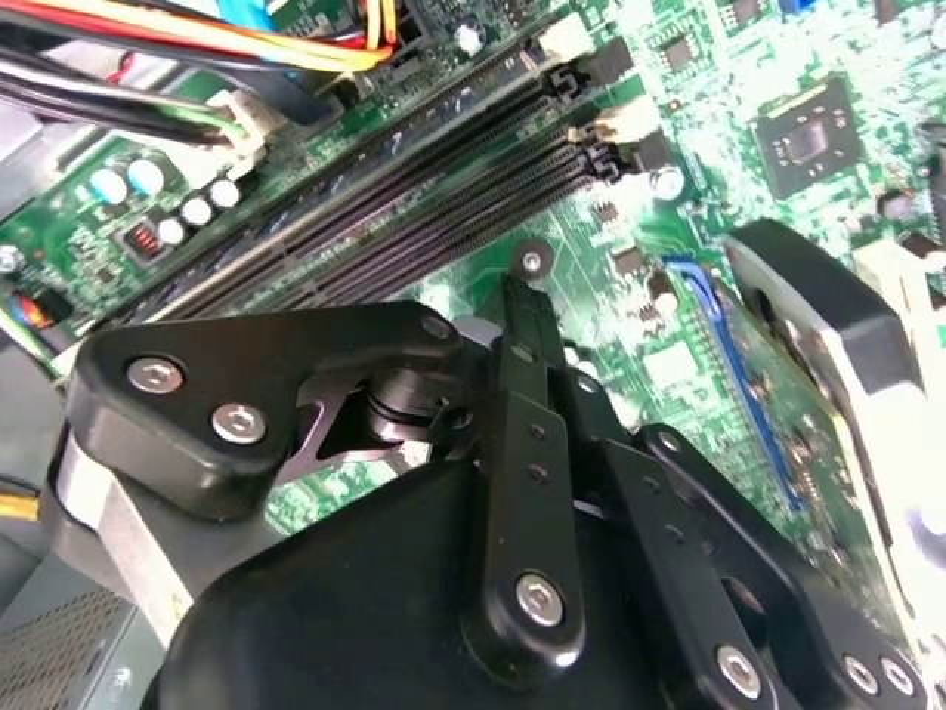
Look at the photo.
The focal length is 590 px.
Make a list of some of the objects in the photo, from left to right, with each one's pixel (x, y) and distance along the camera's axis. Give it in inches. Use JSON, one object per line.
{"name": "multicolored cable bundle", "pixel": [40, 85], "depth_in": 3.4}
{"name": "green motherboard", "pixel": [809, 119], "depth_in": 5.4}

